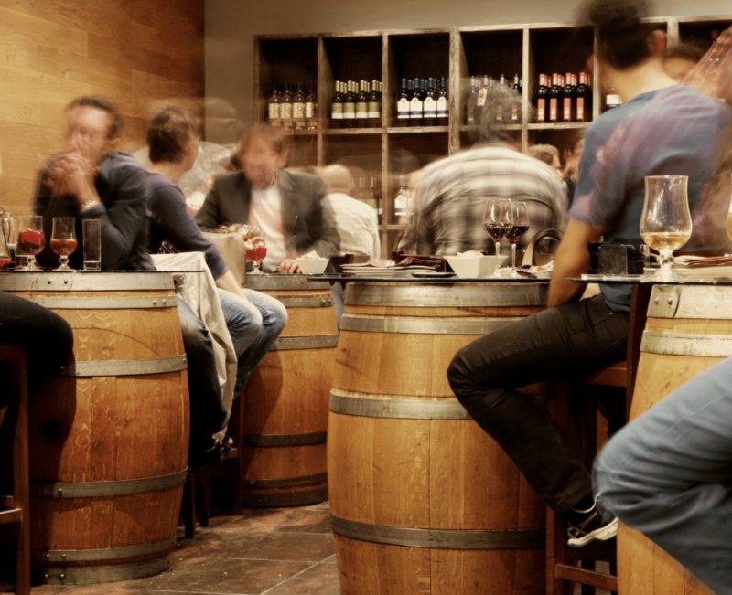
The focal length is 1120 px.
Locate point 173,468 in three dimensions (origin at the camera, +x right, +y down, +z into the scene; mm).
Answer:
(-578, 514, 3367)

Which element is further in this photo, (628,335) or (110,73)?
(110,73)

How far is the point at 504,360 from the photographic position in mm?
2555

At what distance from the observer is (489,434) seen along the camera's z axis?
104 inches

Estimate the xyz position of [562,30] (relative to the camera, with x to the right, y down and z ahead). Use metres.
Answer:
(1.29, -1.75, 7.36)

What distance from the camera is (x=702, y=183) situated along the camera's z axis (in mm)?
2582

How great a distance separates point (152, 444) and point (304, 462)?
1.22 meters

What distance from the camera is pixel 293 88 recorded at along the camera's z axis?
788cm

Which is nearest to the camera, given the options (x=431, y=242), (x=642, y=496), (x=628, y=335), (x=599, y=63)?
(x=642, y=496)

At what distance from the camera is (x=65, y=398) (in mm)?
3193

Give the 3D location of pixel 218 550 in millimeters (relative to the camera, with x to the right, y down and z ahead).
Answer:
(-488, 838, 3707)

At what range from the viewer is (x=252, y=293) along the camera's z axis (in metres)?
4.31

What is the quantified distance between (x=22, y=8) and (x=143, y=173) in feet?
8.82

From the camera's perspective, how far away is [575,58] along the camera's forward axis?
7551mm

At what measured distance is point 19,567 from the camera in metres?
3.08

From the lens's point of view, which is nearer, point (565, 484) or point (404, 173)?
point (565, 484)

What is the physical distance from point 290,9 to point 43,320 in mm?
5559

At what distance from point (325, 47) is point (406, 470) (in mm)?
5545

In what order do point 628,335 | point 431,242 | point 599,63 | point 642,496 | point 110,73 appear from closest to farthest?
point 642,496 < point 628,335 < point 599,63 < point 431,242 < point 110,73

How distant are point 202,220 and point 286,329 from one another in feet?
4.79

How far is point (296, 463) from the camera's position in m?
4.41

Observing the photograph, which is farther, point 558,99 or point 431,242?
point 558,99

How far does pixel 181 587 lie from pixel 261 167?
2956mm
